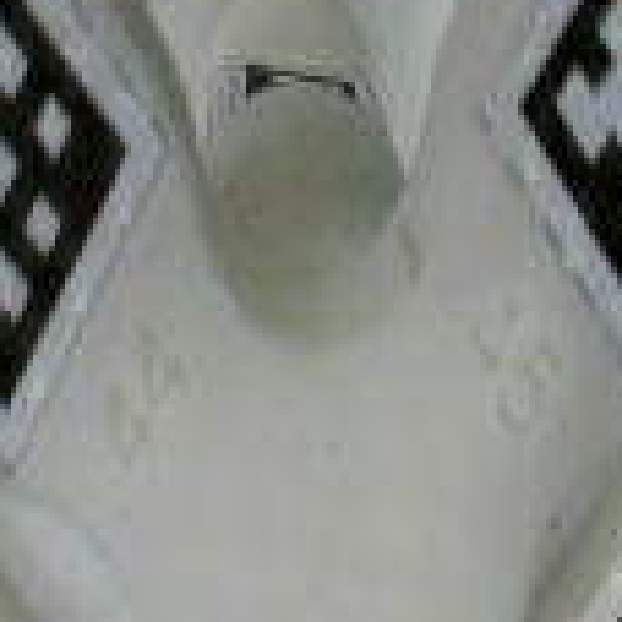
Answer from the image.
[request] Camera distance of the spot at pixel (231, 19), in metres?
[reply] 0.185 m
[request] Camera distance of the spot at pixel (46, 171), in metres?
[reply] 0.079 m
[request] Camera distance of the spot at pixel (510, 259), in metres?
[reply] 0.084 m
[request] Camera distance of the spot at pixel (90, 439), in metres?
[reply] 0.085 m
[request] Camera distance of the spot at pixel (79, 619), in metres?
[reply] 0.216 m
[request] Camera distance of the spot at pixel (117, 182), in metres?
[reply] 0.080 m
